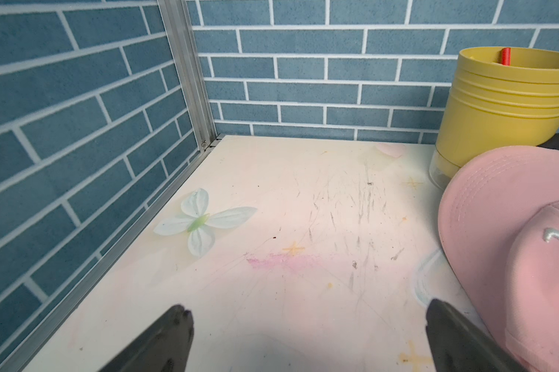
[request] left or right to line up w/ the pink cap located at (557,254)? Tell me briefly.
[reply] Right, I think.
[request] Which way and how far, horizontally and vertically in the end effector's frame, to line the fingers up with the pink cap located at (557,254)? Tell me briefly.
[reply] Go 15.8 cm to the right and 2.9 cm down.
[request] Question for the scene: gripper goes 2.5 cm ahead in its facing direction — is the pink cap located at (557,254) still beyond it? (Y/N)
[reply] Y.
